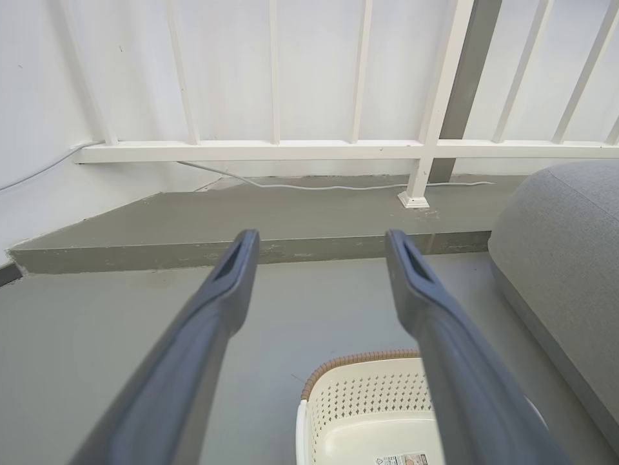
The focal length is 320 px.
Prompt: How much distance separates the camera from the surface at column 353, row 172 in cm?
Response: It's 104.9 cm away.

Prompt: Which is closer: the surface at column 80, row 430, the surface at column 540, row 327?
Response: Looks like the surface at column 80, row 430.

Prompt: Could you estimate how far the surface at column 602, row 439 is from the camera in cm?
Response: Close to 48.7 cm.

Prompt: Where along the depth axis is the surface at column 129, row 334, counting from the camera in cm?
Response: Close to 61.7 cm.

Prompt: distance camera the surface at column 264, row 88
[cm]
Response: Somewhere near 89.1 cm.

Prompt: What's the z-distance of the surface at column 320, row 359 from the camera in cm?
Response: 59.6 cm or so.

